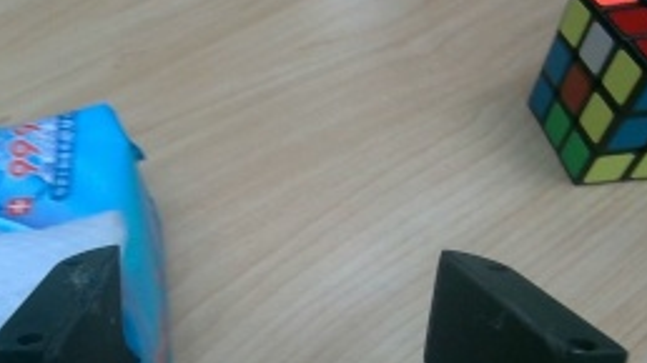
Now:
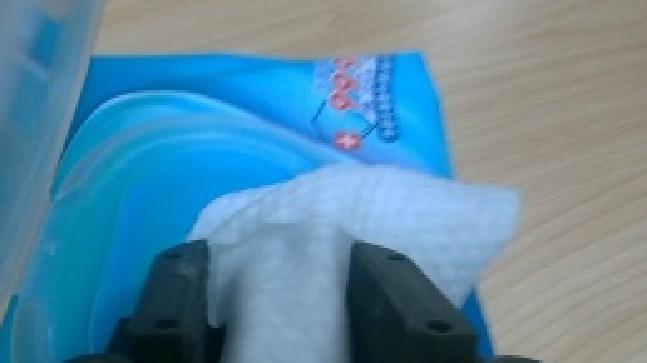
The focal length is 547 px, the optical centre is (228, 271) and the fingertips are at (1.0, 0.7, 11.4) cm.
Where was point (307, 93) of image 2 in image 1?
out of view
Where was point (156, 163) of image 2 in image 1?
out of view
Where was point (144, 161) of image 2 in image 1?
out of view
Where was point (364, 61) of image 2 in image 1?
[45, 122]
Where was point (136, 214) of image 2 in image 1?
out of view
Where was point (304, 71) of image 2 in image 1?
out of view
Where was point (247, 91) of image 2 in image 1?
out of view
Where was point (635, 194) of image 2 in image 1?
[384, 188]
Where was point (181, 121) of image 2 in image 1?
out of view
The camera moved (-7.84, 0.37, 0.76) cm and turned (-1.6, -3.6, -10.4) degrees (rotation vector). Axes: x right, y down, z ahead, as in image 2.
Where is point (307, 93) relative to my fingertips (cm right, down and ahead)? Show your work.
In image 1: out of view, so can't triangulate
Estimated depth ≈ 15.8 cm
Right of the camera = (x - centre x) * depth / focal length = (307 - 228) * 15.8 / 547 = 2.3 cm
Down from the camera = (y - centre y) * depth / focal length = (93 - 271) * 15.8 / 547 = -5.1 cm
Offset = (right, down, depth) - fingertips = (2.3, -5.1, 15.8) - (1.0, 0.7, 11.4) = (1.3, -5.8, 4.4) cm
Is that point where the fingertips would close? no
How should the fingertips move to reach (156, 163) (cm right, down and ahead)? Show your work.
In image 1: out of view, so can't triangulate
Estimated depth ≈ 13.7 cm
Right of the camera = (x - centre x) * depth / focal length = (156 - 228) * 13.7 / 547 = -1.8 cm
Down from the camera = (y - centre y) * depth / focal length = (163 - 271) * 13.7 / 547 = -2.7 cm
Offset = (right, down, depth) - fingertips = (-1.8, -2.7, 13.7) - (1.0, 0.7, 11.4) = (-2.8, -3.4, 2.3) cm
Is that point where the fingertips would close? no
